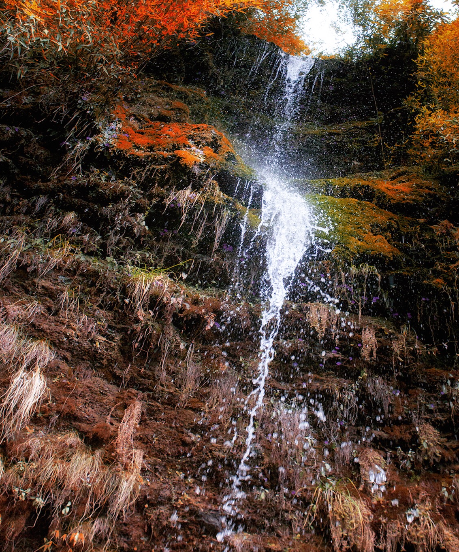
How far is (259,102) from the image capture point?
9.57 m

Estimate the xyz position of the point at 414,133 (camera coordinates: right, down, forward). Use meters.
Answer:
(4.20, -3.24, 7.38)

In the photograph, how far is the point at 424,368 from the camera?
16.0 feet

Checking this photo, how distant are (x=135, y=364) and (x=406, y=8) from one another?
11.5m

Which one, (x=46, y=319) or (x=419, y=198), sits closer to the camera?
(x=46, y=319)

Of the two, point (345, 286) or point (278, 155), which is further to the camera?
point (278, 155)

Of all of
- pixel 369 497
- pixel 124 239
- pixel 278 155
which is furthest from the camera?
pixel 278 155

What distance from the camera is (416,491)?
13.8 ft

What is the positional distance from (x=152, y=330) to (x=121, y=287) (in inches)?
26.7

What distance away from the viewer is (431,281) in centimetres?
520

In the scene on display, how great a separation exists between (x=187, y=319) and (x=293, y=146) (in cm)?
608

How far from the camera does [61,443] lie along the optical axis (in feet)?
13.1

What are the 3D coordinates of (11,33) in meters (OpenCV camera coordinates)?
(-2.52, -2.83, 4.09)

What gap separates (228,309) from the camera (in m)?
5.26

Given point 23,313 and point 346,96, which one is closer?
point 23,313

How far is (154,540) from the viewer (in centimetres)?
412

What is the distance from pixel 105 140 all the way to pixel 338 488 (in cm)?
551

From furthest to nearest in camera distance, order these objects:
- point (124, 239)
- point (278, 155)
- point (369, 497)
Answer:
point (278, 155)
point (124, 239)
point (369, 497)

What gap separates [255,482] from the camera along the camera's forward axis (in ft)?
14.7

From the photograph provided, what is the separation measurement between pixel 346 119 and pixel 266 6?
468 cm

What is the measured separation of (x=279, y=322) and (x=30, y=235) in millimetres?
3445

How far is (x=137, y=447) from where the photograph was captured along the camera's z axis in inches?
172

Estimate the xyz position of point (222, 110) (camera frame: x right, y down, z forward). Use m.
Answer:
(-0.18, -4.34, 8.88)
